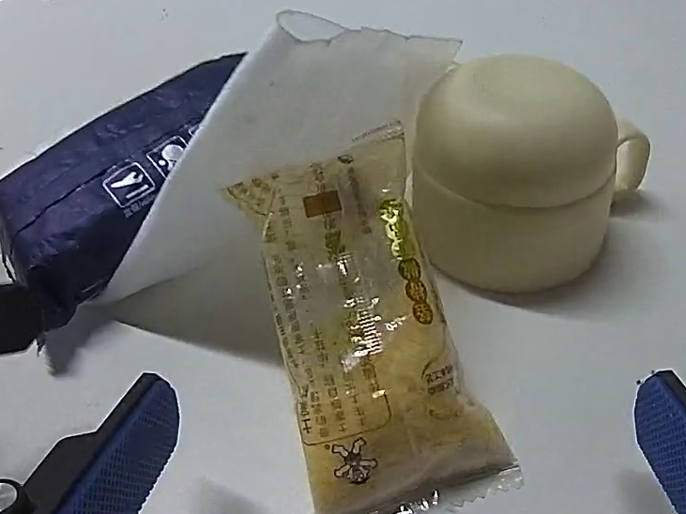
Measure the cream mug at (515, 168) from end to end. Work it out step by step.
Real size ≈ 7.0 cm
Endpoints: (451, 275), (574, 71)
Size in pixels = √((574 - 451)² + (275 - 71)²) = 238 px
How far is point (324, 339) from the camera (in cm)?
12.7
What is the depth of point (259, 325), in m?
0.16
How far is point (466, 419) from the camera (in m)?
0.13
